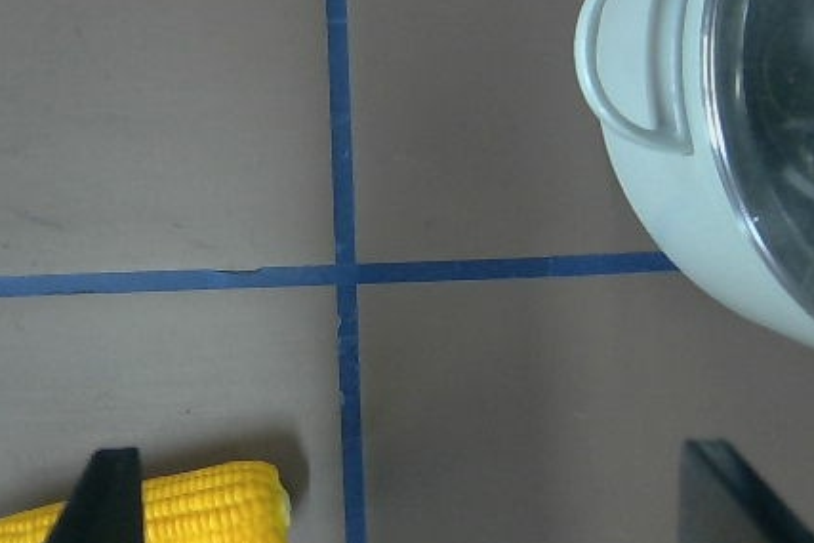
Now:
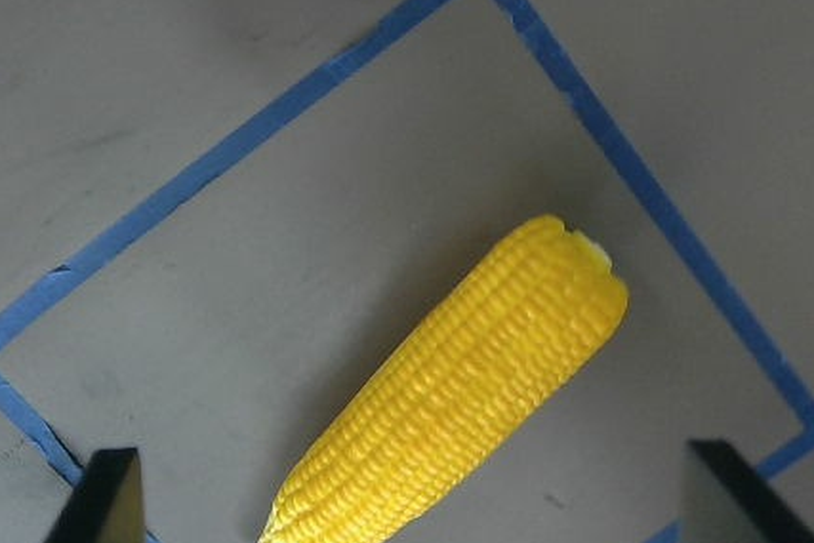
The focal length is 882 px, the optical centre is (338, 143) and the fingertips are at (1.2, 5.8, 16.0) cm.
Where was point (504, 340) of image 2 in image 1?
[184, 527]
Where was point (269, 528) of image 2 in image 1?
out of view
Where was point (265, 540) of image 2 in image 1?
out of view
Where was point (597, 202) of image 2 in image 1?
[315, 482]
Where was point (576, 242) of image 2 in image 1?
[275, 496]
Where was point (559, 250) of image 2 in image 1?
[259, 493]
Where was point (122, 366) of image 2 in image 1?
out of view
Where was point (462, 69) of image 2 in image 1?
[289, 333]
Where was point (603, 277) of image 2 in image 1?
[273, 530]
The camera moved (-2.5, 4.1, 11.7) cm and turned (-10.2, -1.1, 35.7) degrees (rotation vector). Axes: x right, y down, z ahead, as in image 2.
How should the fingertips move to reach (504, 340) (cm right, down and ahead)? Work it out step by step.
Match in image 1: (184, 527)
Lens distortion: small
Without the rotation = (184, 527) rotated by (10.2, 1.1, -35.7) degrees = (401, 372)
Disparity in x = 401 − 504 = -103 px
Pixels from centre = 401 − 338 = 63 px
Depth = (focal length × move right − pixels from centre × move ahead) ÷ disparity = (882 × (-2.5) − 63 × 11.7) ÷ (-103) = (-2205 − 737.1) ÷ (-103) = -2942.1 ÷ (-103) = 28.6 cm
Right of the camera = (x − centre x) × depth ÷ focal length = (504 − 338) × 28.6 ÷ 882 = 5.4 cm
Down from the camera = (y − centre y) × depth ÷ focal length = (340 − 143) × 28.6 ÷ 882 = 6.4 cm
Offset = (right, down, depth) − fingertips = (5.4, 6.4, 28.6) − (1.2, 5.8, 16.0) = (4.2, 0.6, 12.6) cm
Between the fingers? no
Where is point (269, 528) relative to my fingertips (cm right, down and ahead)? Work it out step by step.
Match in image 1: out of view, so can't triangulate
Estimated depth ≈ 32.8 cm
Right of the camera = (x − centre x) × depth ÷ focal length = (269 − 338) × 32.8 ÷ 882 = -2.6 cm
Down from the camera = (y − centre y) × depth ÷ focal length = (528 − 143) × 32.8 ÷ 882 = 14.3 cm
Offset = (right, down, depth) − fingertips = (-2.6, 14.3, 32.8) − (1.2, 5.8, 16.0) = (-3.8, 8.5, 16.8) cm
Between the fingers? no
